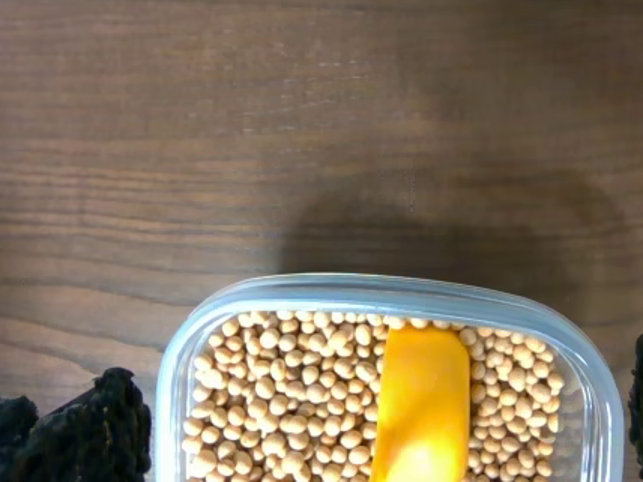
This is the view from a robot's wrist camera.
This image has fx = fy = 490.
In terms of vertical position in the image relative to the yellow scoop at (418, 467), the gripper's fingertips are further up.
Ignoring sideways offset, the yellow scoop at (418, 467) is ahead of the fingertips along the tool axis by 4.2 cm.
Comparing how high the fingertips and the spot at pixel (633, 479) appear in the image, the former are higher.
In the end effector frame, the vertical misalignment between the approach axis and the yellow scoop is 6.8 cm down.
